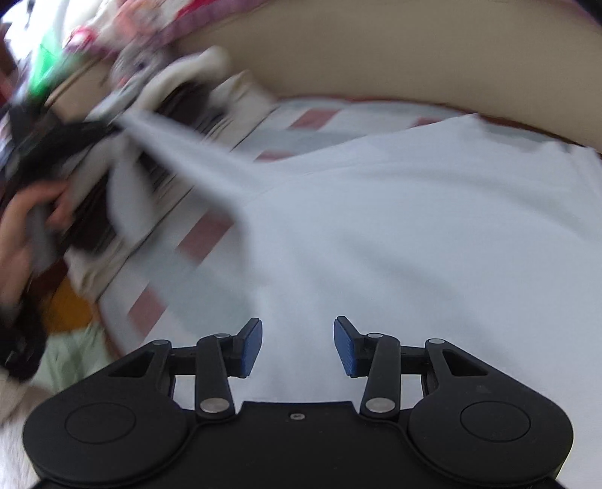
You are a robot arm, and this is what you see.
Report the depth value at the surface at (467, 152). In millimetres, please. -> about 262 mm
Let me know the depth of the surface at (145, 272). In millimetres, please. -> about 391 mm
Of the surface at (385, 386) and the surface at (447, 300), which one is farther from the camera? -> the surface at (447, 300)
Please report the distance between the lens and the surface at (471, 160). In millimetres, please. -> about 253 mm
